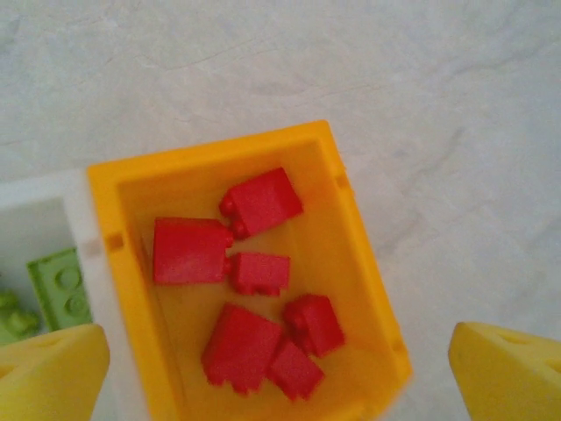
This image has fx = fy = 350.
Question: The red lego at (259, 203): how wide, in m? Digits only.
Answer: 0.042

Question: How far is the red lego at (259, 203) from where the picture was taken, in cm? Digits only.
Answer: 20.9

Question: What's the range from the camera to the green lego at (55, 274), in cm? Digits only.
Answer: 19.0

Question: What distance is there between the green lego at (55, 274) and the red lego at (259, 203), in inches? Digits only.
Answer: 4.8

